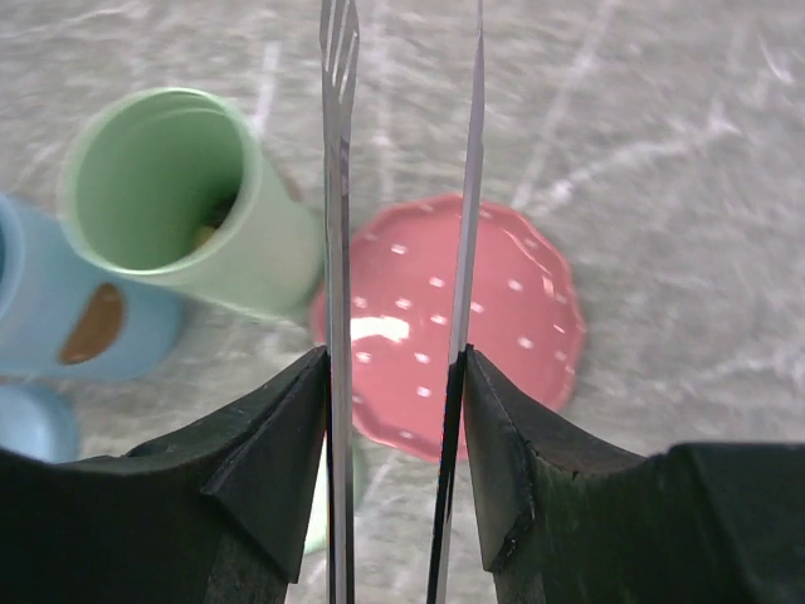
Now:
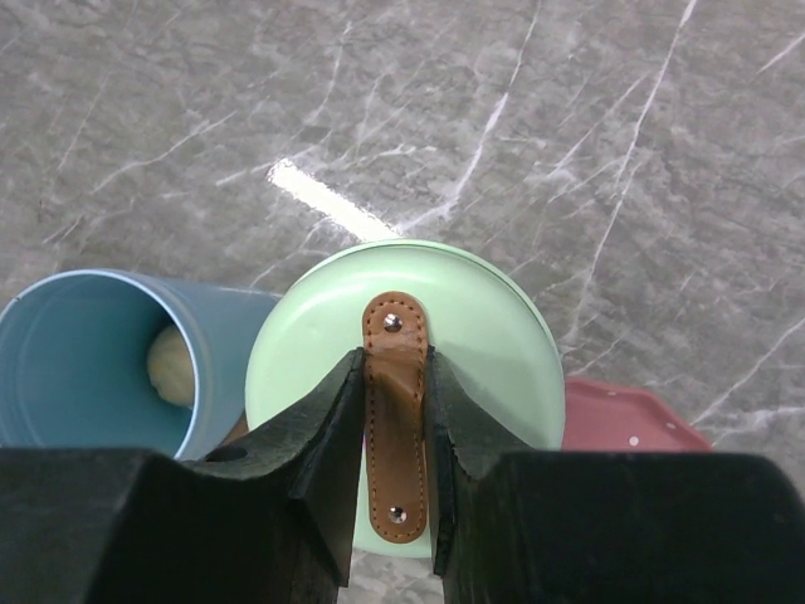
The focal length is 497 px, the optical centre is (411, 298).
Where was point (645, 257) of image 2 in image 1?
[421, 109]
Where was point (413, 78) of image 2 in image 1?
[200, 57]
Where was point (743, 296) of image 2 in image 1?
[508, 107]
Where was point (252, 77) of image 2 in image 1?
[75, 103]
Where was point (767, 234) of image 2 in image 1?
[505, 58]
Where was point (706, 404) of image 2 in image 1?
[515, 196]
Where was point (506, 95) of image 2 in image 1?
[274, 41]
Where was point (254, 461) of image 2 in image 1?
on the gripper
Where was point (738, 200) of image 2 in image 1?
[474, 44]
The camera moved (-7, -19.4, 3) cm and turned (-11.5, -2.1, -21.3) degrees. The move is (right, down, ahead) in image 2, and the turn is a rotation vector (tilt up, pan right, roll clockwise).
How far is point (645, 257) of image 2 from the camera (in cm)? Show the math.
In image 1: (421, 109)
Lens distortion: small
With the camera's turn undone = (421, 109) rotated by (11.5, 2.1, 21.3) degrees = (536, 8)
Parallax in y = 8 - 257 = -249 px
Pixels from centre = 8 - 298 = -290 px
Depth = (focal length × move down - pixels from centre × move ahead) / parallax = (497 × (-19.4) - (-290) × 3) / (-249) = (-9641.8 - (-870)) / (-249) = -8771.8 / (-249) = 35.2 cm
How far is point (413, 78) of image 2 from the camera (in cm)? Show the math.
In image 1: (200, 57)
Lens distortion: small
With the camera's turn undone = (200, 57) rotated by (11.5, 2.1, 21.3) degrees = (326, -145)
Parallax in y = -145 - 78 = -223 px
Pixels from centre = -145 - 298 = -443 px
Depth = (focal length × move down - pixels from centre × move ahead) / parallax = (497 × (-19.4) - (-443) × 3) / (-223) = (-9641.8 - (-1329)) / (-223) = -8312.8 / (-223) = 37.3 cm
